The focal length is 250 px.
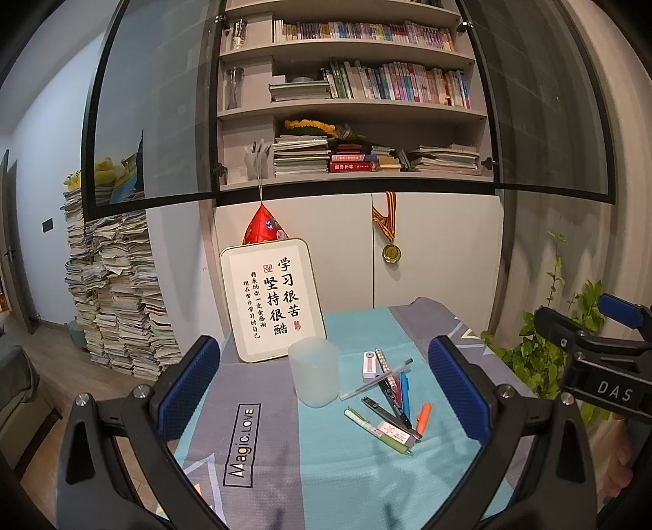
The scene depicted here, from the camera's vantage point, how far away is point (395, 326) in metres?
0.572

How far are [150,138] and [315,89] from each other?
1.918 ft

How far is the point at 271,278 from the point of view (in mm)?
506

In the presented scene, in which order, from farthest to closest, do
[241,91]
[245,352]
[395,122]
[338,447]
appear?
1. [395,122]
2. [241,91]
3. [245,352]
4. [338,447]

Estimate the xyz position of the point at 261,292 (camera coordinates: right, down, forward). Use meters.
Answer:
(-0.134, 0.054, 0.495)

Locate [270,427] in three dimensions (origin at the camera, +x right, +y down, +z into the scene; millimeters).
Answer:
(-85, 241, 312)

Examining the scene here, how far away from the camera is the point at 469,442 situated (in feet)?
0.784

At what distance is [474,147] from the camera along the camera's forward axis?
827mm

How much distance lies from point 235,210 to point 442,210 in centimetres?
68.6

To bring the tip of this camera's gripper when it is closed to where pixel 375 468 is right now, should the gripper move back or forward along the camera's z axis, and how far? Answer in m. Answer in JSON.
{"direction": "forward", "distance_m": 0.103}

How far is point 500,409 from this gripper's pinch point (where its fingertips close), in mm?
94

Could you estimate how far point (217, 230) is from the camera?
30.22 inches

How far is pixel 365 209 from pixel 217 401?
657mm

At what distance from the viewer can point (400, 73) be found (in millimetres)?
748

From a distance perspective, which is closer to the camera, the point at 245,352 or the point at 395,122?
the point at 245,352

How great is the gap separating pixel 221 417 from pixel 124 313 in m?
0.999

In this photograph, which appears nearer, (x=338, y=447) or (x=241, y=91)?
(x=338, y=447)

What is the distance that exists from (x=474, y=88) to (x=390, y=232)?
74.2 cm

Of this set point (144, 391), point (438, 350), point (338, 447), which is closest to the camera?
point (144, 391)

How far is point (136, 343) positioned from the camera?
939 millimetres

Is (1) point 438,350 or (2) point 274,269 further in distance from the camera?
(2) point 274,269

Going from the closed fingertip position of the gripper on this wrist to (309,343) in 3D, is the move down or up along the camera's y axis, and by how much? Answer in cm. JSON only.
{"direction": "down", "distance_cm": 8.8}

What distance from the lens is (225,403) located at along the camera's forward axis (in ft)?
1.159

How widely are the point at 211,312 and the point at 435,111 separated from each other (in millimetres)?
1084

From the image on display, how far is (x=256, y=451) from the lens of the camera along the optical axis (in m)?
0.264

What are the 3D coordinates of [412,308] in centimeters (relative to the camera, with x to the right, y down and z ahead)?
(23.4, 11.5, 65.3)

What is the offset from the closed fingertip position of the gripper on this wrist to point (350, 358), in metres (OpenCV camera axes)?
(0.046, 0.149, 0.340)
